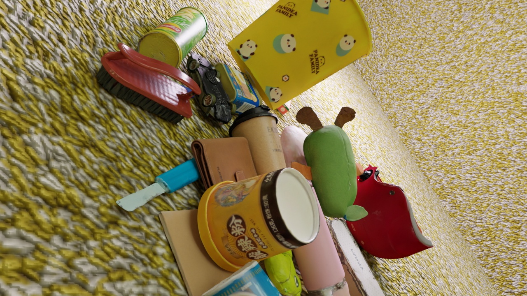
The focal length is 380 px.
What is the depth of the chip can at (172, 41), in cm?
68.9
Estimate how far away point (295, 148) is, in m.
0.806
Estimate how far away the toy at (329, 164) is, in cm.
79.2
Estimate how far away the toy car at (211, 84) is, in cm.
70.2
